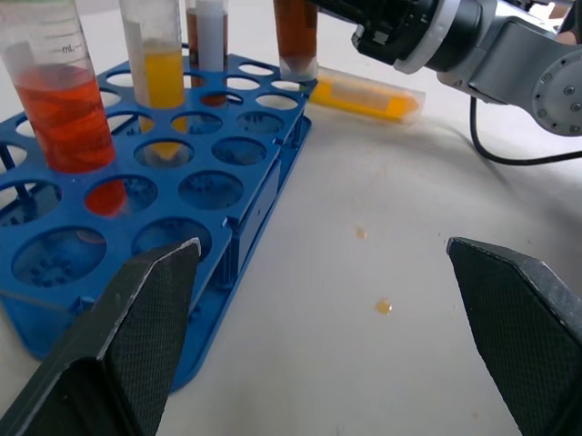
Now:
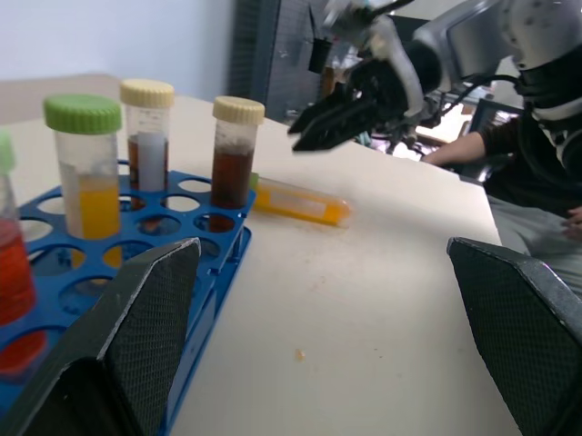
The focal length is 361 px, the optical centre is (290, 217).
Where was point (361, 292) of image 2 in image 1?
[425, 183]
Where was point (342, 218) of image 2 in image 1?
[408, 112]
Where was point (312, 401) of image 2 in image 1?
[372, 271]
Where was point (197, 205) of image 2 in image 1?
[258, 86]
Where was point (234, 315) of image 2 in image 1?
[295, 195]
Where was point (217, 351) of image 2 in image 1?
[280, 224]
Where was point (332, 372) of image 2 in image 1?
[392, 250]
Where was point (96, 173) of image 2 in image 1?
[159, 38]
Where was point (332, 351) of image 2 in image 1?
[393, 232]
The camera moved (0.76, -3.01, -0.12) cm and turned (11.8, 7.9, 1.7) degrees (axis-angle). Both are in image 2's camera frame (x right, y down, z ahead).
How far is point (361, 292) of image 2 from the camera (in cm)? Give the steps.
Same point in image 1: (425, 183)
Lens distortion: small
Corrected for the turn = (425, 183) rotated by (-11.8, -7.9, -1.7) degrees = (371, 254)
Parallax in y = 254 - 292 = -38 px
Pixels from centre = 254 - 217 = 37 px
Depth = (focal length * move down - pixels from centre * move ahead) / parallax = (361 * (-3.01) - 37 * (-0.12)) / (-38) = (-1086.61 - (-4.44)) / (-38) = -1082.17 / (-38) = 28.5 cm
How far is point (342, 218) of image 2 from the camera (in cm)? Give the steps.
Same point in image 1: (408, 112)
Lens distortion: small
Corrected for the turn = (408, 112) rotated by (-11.8, -7.9, -1.7) degrees = (350, 189)
Parallax in y = 189 - 218 = -29 px
Pixels from centre = 189 - 217 = -28 px
Depth = (focal length * move down - pixels from centre * move ahead) / parallax = (361 * (-3.01) - (-28) * (-0.12)) / (-29) = (-1086.61 - 3.36) / (-29) = -1089.97 / (-29) = 37.6 cm
